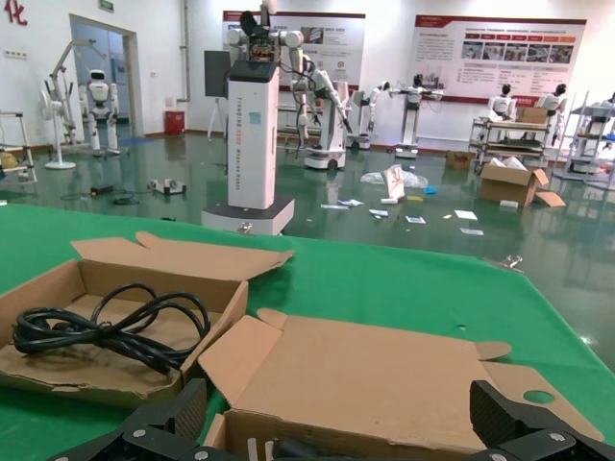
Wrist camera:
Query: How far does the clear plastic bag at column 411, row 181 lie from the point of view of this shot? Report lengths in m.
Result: 4.716
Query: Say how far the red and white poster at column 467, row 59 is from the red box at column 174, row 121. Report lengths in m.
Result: 5.122
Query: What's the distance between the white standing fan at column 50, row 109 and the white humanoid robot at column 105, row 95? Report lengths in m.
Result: 0.762
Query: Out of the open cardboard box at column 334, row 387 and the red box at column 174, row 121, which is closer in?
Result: open cardboard box
